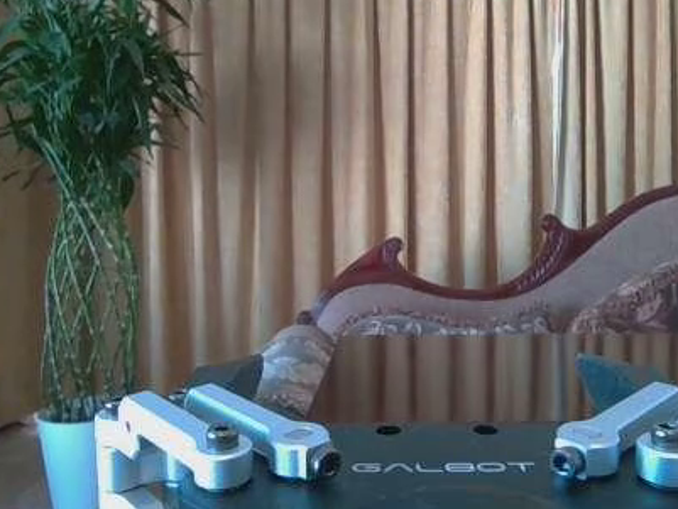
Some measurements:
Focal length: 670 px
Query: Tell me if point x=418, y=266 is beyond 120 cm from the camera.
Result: yes
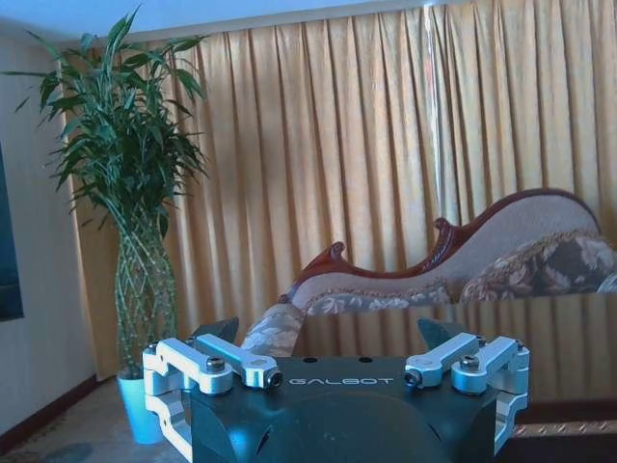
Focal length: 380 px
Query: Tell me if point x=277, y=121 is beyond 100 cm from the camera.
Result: yes
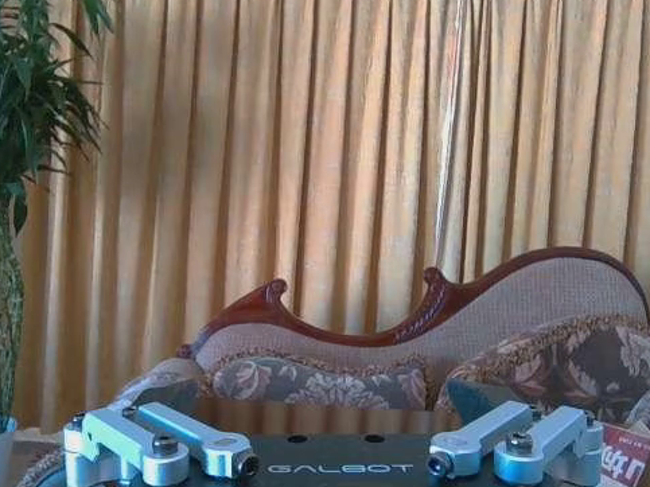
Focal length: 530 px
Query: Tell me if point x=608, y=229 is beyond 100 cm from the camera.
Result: yes
